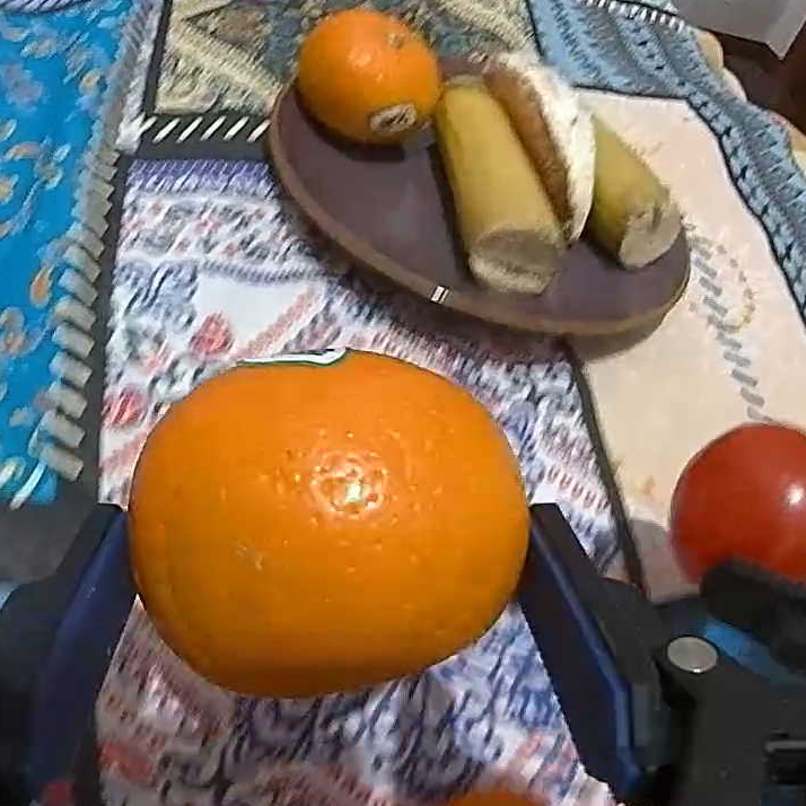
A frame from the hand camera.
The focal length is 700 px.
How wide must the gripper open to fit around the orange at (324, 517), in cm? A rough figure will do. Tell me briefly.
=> About 6 centimetres.
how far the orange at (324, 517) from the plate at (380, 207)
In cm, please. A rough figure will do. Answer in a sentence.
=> That's roughly 20 centimetres.
